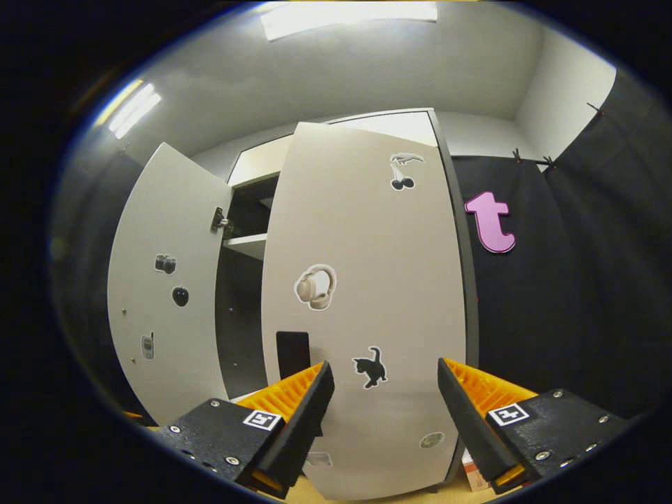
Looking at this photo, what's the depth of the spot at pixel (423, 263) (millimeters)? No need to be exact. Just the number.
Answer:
285
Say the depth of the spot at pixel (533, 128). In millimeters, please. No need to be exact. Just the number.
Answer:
963
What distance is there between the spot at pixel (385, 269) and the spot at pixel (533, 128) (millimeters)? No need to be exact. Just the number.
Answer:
1970
